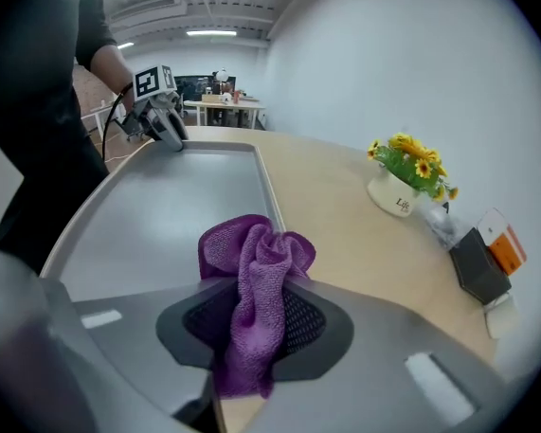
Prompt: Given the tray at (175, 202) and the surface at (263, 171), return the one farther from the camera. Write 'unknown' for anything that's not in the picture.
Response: the surface at (263, 171)

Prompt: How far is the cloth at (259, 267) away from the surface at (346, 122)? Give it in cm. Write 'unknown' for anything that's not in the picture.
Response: 109.8 centimeters

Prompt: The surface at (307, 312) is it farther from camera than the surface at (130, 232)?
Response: no

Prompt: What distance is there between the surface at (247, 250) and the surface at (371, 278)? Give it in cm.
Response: 17.4 centimeters

